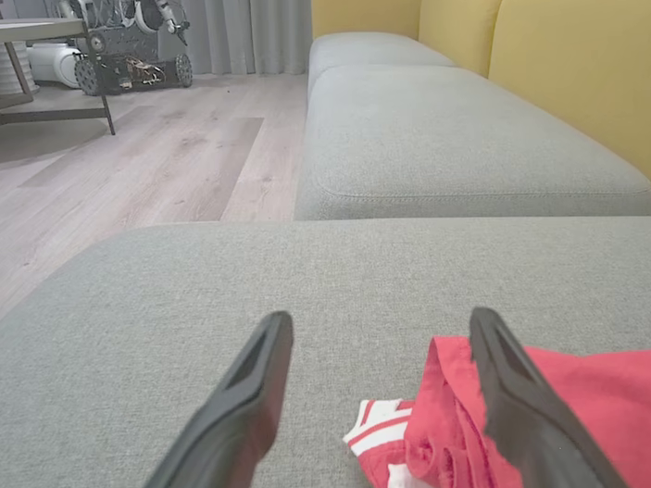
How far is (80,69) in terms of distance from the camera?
294.9cm

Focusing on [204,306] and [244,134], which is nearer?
[204,306]

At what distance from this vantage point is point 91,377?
291 millimetres

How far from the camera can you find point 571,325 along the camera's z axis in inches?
11.33

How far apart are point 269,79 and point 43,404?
3427 millimetres

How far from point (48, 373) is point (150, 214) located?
1.159m

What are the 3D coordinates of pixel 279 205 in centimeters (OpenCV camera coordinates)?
(-13.7, -11.6, 142.5)

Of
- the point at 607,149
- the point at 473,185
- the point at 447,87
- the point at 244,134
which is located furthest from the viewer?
the point at 244,134

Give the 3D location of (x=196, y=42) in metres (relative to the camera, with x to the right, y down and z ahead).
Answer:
(-0.918, -1.457, 3.523)

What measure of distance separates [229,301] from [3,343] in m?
0.162

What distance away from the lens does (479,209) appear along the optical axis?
2.067 ft

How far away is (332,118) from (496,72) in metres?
0.829

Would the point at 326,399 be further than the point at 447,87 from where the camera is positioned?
No

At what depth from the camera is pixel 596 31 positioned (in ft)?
2.946

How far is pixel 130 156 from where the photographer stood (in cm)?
187.6

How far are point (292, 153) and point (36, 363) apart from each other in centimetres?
163.7

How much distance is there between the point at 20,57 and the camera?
112.53 inches

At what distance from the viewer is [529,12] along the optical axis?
1226 millimetres

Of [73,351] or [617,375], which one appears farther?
[73,351]

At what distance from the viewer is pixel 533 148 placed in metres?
0.707

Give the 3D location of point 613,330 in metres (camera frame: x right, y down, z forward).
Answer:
(0.194, 0.057, 0.282)

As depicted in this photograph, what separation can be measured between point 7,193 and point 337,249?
1566 mm

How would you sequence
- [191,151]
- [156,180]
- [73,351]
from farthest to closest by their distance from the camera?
[191,151]
[156,180]
[73,351]
